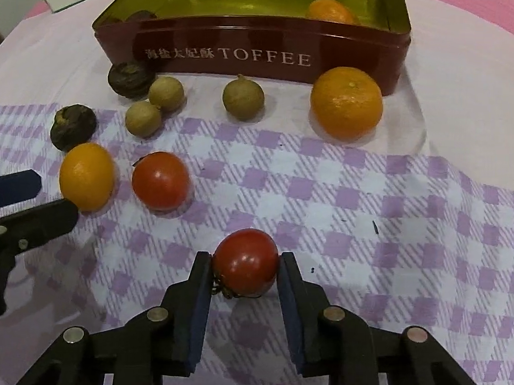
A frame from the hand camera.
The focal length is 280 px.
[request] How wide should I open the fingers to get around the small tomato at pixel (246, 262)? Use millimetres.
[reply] Around 28 mm.
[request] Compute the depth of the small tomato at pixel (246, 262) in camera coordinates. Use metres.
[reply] Around 0.108 m.
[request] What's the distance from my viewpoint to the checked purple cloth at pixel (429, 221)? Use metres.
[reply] Around 0.117 m.
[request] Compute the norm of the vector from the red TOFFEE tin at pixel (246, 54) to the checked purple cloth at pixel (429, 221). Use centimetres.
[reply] Around 14.6 cm.
